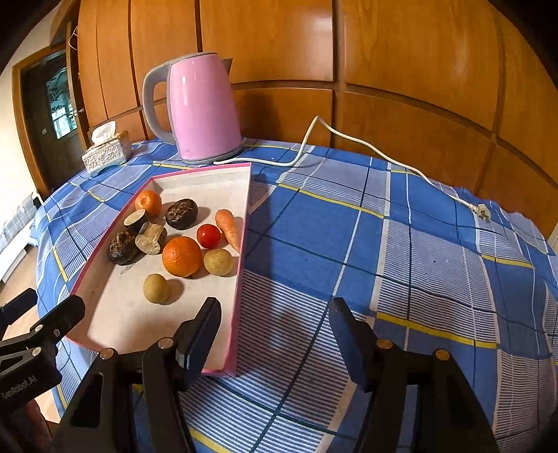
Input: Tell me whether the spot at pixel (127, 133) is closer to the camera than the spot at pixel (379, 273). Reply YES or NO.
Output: NO
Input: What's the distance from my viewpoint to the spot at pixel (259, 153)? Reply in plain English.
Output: It's about 17.0 inches away.
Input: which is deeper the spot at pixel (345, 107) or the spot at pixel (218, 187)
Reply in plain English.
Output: The spot at pixel (345, 107), it's more distant.
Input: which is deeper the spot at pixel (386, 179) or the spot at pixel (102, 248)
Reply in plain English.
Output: The spot at pixel (386, 179) sits farther back.
